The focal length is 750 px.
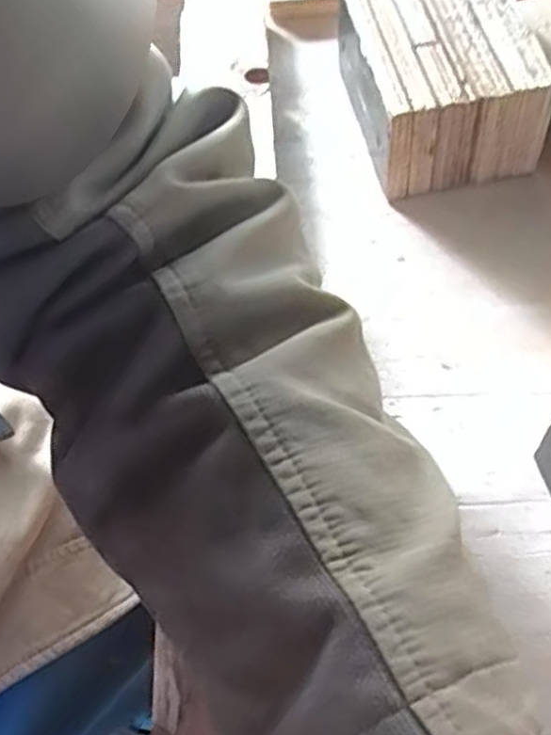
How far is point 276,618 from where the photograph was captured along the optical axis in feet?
0.62

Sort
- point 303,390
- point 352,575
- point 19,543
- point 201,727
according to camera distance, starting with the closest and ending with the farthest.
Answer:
point 352,575 → point 303,390 → point 201,727 → point 19,543

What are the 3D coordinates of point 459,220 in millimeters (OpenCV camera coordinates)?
(105, -83, 432)

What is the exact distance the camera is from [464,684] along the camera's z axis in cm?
17.3

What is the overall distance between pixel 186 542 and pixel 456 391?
204mm

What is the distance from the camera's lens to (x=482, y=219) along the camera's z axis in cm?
43.3

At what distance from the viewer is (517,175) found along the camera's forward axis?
44.4 cm

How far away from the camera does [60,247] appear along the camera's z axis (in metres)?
0.24

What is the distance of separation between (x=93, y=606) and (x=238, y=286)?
0.24 meters

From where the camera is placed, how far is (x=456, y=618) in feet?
0.61

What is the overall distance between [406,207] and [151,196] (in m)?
0.23

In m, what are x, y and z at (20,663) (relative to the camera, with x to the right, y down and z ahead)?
(-0.129, 0.150, 0.369)

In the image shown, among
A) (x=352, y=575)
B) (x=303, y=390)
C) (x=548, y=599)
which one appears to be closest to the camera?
(x=352, y=575)

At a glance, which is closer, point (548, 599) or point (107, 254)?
point (107, 254)

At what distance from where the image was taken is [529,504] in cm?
34.2

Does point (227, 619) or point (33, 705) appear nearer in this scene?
point (227, 619)

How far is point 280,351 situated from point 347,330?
0.103 feet

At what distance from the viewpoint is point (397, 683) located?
168 millimetres

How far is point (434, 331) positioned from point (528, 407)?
0.06 m

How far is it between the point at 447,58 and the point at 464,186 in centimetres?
6.9

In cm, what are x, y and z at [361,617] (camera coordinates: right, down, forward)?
(2.1, 6.1, 17.7)

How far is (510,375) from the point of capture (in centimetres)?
38.1

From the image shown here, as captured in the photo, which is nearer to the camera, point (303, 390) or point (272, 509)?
point (272, 509)
